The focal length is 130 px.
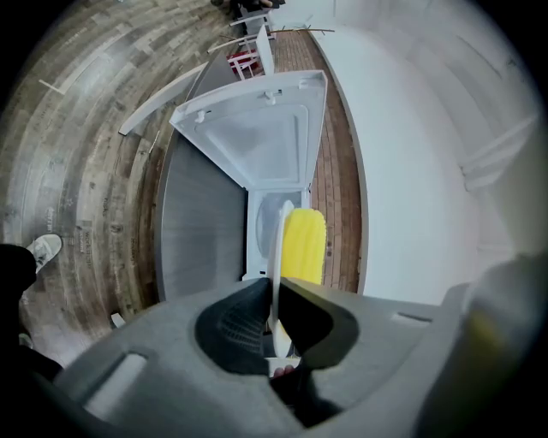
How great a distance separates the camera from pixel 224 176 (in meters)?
0.358

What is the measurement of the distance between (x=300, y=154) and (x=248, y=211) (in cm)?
30.2

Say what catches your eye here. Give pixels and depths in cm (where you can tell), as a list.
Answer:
- plate (279, 247)
- corn (303, 245): 13.9 cm

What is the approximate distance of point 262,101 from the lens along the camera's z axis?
0.455 ft

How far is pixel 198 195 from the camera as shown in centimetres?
26.1

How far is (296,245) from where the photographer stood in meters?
0.138

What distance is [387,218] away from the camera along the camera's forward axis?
698 mm

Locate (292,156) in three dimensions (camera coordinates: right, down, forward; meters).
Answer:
(0.042, -0.142, 0.278)

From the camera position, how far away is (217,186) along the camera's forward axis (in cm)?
32.6

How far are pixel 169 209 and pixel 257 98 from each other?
225 mm

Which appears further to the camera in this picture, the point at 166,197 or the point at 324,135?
the point at 324,135

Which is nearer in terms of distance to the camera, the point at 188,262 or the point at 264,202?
the point at 188,262

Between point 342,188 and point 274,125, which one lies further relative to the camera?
point 342,188

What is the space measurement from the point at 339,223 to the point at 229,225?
0.782 meters

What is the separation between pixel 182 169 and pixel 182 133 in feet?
0.226

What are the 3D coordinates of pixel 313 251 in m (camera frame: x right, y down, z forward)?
(0.045, 0.038, 0.140)

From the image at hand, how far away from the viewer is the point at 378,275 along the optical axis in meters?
0.680

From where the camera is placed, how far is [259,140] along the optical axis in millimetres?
228
